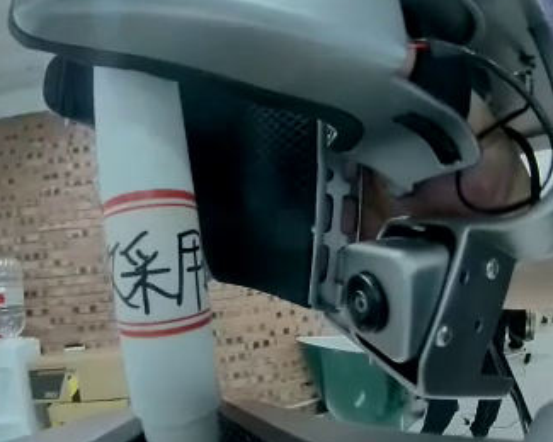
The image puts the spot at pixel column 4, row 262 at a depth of 0.81 meters.
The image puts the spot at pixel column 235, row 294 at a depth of 1.62 meters.
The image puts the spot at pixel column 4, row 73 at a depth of 1.17 meters.
